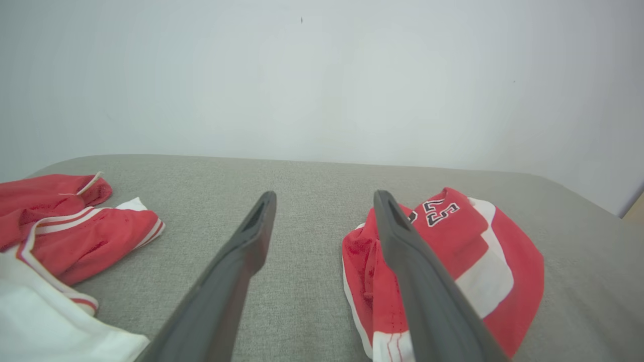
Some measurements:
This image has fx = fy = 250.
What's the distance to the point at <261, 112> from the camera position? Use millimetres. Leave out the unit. 573
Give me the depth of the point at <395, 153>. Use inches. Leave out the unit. 26.7
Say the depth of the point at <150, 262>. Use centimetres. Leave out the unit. 21.9
